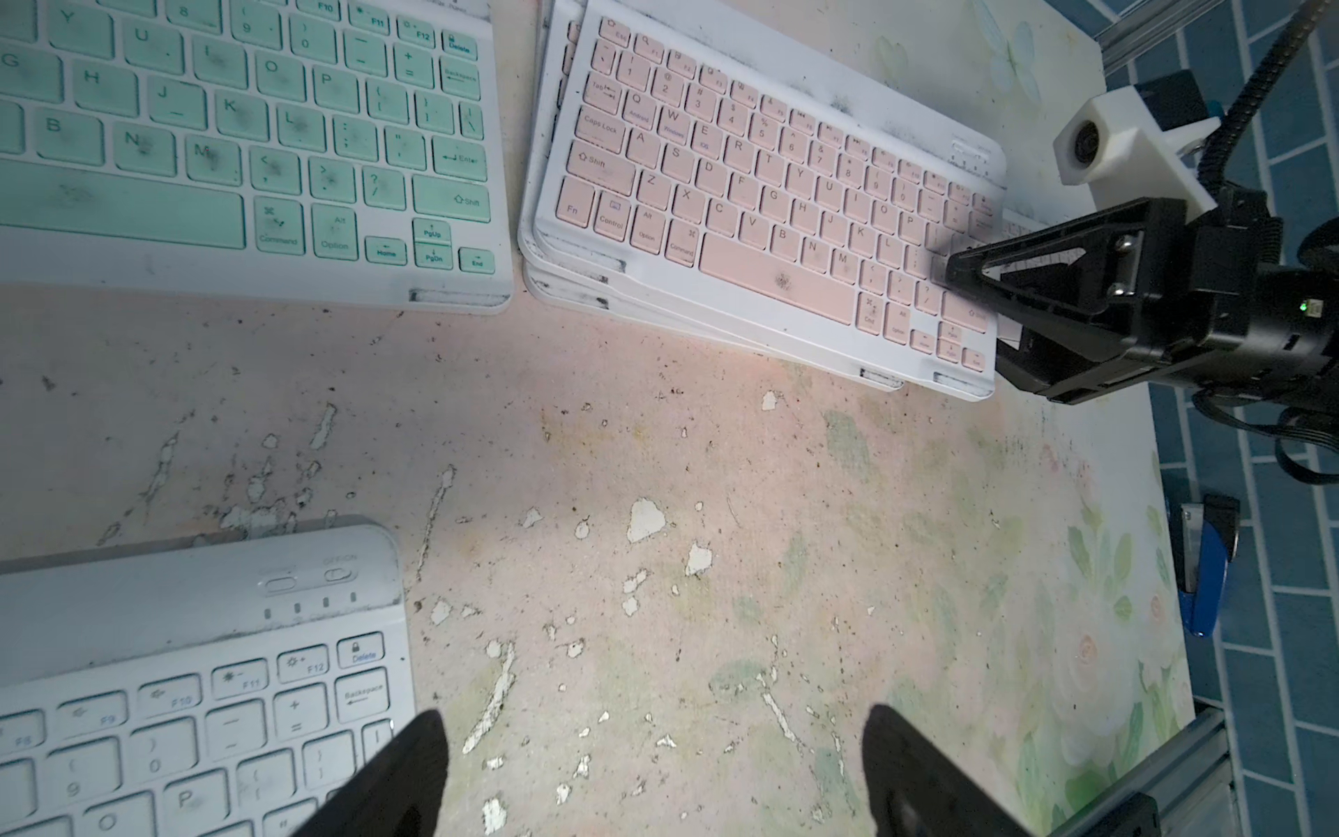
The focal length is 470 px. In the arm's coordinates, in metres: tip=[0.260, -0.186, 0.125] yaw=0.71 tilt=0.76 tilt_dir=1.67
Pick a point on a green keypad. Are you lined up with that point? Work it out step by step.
Green keypad: pixel (104, 85)
Spot straight below the gripper: (529, 599)
Offset right in the picture ≈ -0.138 m
Offset up in the picture ≈ 0.161 m
Picture right, in the arm's axes = (cos(yaw), sin(yaw)) = (cos(0.71), sin(0.71)) = (0.758, 0.652)
Picture up, in the arm's axes = (-sin(yaw), cos(yaw)) = (-0.652, 0.758)
Move = offset right × picture right + offset up × picture up = -0.138 × (0.758, 0.652) + 0.161 × (-0.652, 0.758) = (-0.210, 0.032) m
Target = tip + move = (0.260, -0.186) + (-0.210, 0.032) = (0.050, -0.154) m
Distance to move = √((-0.210)² + 0.032²) = 0.212 m
Lined up (within 0.02 m)? 0.212 ≥ 0.02, so no
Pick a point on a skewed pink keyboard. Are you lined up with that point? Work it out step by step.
Skewed pink keyboard: pixel (708, 176)
Spot straight below the gripper: (529, 599)
Offset right in the picture ≈ 0.070 m
Offset up in the picture ≈ 0.180 m
Picture right, in the arm's axes = (cos(yaw), sin(yaw)) = (cos(0.71), sin(0.71)) = (0.758, 0.652)
Picture up, in the arm's axes = (-sin(yaw), cos(yaw)) = (-0.652, 0.758)
Move = offset right × picture right + offset up × picture up = 0.070 × (0.758, 0.652) + 0.180 × (-0.652, 0.758) = (-0.064, 0.182) m
Target = tip + move = (0.260, -0.186) + (-0.064, 0.182) = (0.196, -0.004) m
Distance to move = √((-0.064)² + 0.182²) = 0.193 m
Lined up (within 0.02 m)? 0.193 ≥ 0.02, so no
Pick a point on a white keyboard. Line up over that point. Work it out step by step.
White keyboard: pixel (169, 730)
Spot straight below the gripper: (529, 599)
Offset right in the picture ≈ -0.108 m
Offset up in the picture ≈ -0.027 m
Picture right, in the arm's axes = (cos(yaw), sin(yaw)) = (cos(0.71), sin(0.71)) = (0.758, 0.652)
Picture up, in the arm's axes = (-sin(yaw), cos(yaw)) = (-0.652, 0.758)
Move = offset right × picture right + offset up × picture up = -0.108 × (0.758, 0.652) + (-0.027) × (-0.652, 0.758) = (-0.064, -0.091) m
Target = tip + move = (0.260, -0.186) + (-0.064, -0.091) = (0.196, -0.277) m
Distance to move = √((-0.064)² + (-0.091)²) = 0.111 m
Lined up to begin with (within 0.02 m)? 0.111 ≥ 0.02, so no
